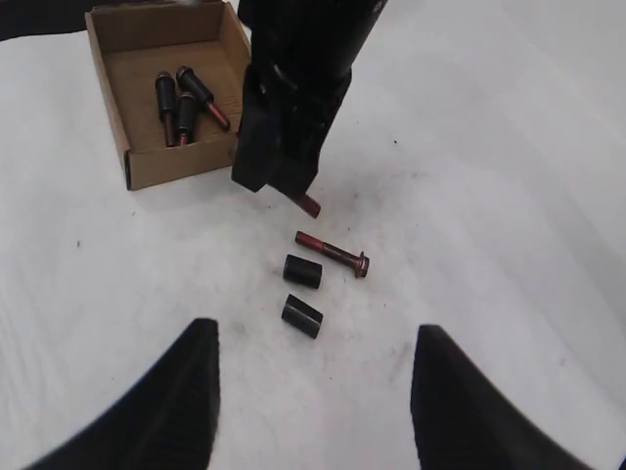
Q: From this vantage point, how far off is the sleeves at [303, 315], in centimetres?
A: 33.4 centimetres
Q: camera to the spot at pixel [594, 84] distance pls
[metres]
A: 0.583 metres
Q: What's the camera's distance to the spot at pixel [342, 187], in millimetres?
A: 438 millimetres
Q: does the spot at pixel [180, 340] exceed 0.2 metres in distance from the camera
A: No
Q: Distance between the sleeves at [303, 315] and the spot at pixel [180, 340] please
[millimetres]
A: 236 millimetres
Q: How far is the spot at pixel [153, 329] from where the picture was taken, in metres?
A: 0.316 metres
